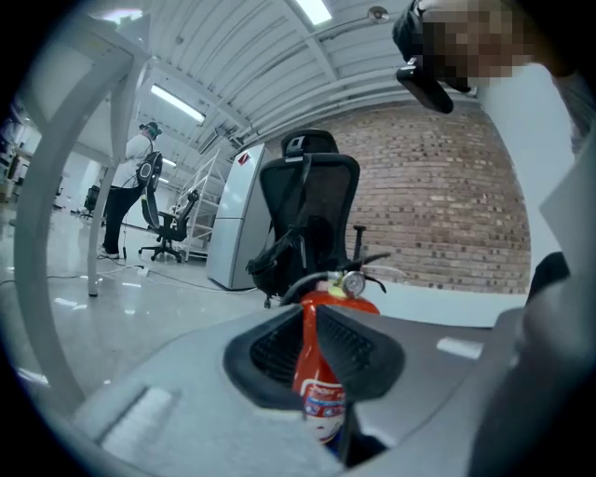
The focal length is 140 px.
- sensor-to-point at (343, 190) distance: 2 feet.
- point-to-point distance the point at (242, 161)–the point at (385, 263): 5 feet.
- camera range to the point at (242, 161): 4 feet.
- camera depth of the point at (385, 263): 3 feet.
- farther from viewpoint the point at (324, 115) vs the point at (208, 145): The point at (208, 145).
